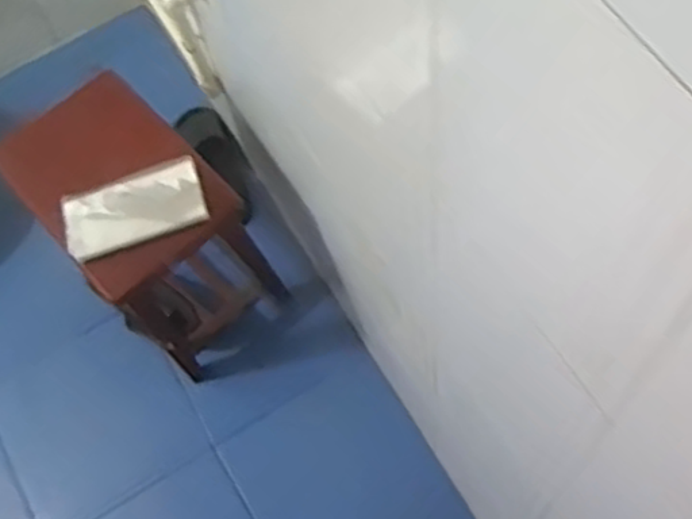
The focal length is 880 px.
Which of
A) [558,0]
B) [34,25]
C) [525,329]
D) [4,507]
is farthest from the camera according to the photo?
[34,25]

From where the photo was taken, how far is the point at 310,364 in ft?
4.96

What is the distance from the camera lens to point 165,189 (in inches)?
45.92

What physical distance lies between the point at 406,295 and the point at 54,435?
683 mm

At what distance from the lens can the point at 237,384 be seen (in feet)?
4.95

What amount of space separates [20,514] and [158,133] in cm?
71.0

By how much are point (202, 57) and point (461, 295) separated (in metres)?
0.54

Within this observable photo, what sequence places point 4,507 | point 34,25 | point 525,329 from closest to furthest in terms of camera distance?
point 525,329, point 4,507, point 34,25

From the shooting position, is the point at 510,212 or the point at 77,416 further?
the point at 77,416

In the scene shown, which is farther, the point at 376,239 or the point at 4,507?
the point at 4,507

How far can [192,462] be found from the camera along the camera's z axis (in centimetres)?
145.1

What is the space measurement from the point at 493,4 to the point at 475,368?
0.50 metres

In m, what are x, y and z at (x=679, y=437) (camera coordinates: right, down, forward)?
(0.429, 0.228, 1.121)

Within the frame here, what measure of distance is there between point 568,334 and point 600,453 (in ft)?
0.54

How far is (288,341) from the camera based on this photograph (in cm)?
152.7

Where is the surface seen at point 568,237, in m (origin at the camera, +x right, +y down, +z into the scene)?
(0.303, -0.030, 1.186)

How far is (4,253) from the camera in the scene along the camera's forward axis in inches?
63.55

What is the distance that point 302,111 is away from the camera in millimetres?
1324

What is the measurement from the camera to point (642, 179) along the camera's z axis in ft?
3.73

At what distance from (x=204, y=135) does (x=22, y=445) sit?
0.63m

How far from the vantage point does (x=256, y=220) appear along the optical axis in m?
1.60

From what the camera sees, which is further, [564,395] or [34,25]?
[34,25]

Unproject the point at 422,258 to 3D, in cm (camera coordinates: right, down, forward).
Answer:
(11.2, -0.1, 127.9)
